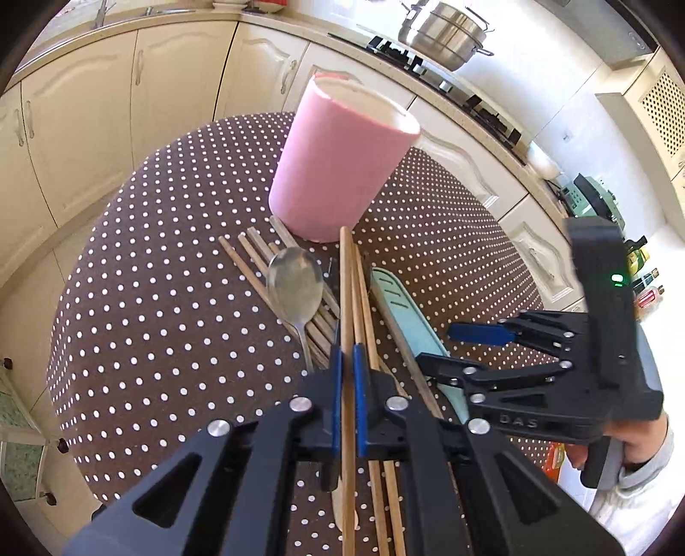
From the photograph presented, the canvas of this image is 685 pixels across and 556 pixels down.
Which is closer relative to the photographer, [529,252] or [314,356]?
[314,356]

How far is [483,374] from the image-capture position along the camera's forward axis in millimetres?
125

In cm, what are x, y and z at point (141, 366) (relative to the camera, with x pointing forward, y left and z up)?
(11.1, 11.5, -4.5)

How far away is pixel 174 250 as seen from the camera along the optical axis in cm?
15.3

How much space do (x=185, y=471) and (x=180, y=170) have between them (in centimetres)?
23.1

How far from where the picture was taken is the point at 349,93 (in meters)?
0.164

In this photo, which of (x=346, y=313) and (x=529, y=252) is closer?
(x=346, y=313)

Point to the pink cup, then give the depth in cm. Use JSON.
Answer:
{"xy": [343, 167], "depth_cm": 15.2}

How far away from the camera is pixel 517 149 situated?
702 mm

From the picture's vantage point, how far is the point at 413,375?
180 mm

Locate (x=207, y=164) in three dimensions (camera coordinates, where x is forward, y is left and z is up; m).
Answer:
(0.203, 0.128, 0.115)

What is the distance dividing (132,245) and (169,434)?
0.416 ft

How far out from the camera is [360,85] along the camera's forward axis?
0.165 m

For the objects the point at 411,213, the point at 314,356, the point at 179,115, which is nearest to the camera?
the point at 314,356

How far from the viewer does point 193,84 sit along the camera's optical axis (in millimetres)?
702

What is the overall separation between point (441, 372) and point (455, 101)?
0.830 meters

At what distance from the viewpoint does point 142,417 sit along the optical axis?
9.7 centimetres

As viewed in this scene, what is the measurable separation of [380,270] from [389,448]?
0.165m
